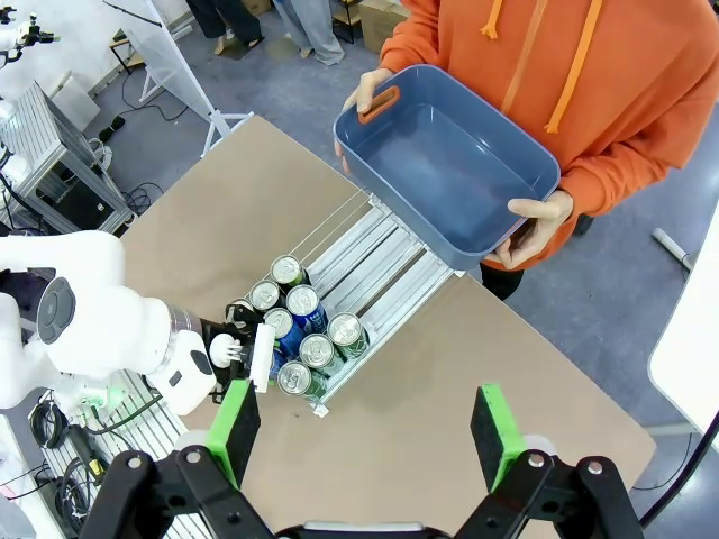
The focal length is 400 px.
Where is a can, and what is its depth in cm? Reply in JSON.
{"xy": [306, 308], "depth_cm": 61.7}
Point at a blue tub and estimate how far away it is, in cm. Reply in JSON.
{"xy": [440, 156], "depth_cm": 60.4}
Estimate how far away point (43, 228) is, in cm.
167.7
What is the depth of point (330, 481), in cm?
65.0
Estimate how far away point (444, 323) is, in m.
0.723
